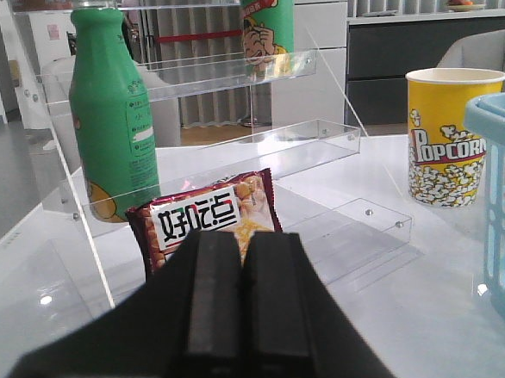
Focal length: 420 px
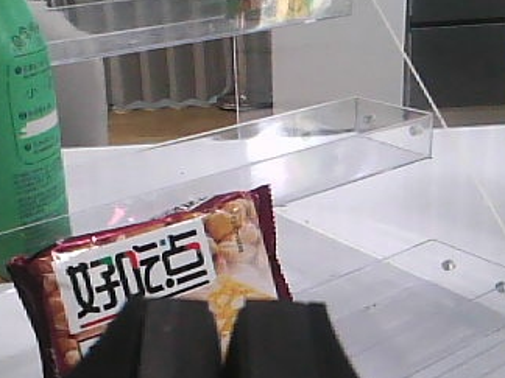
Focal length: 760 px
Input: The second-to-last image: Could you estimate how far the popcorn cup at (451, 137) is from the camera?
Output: 0.546 meters
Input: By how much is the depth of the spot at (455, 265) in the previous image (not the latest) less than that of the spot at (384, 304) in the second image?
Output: 0.072 meters
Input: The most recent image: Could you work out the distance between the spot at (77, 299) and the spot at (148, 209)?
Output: 0.076 meters
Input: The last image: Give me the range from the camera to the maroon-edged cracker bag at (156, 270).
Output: 0.366 meters
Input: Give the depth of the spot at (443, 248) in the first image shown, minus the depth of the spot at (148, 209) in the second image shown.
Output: 0.099 meters
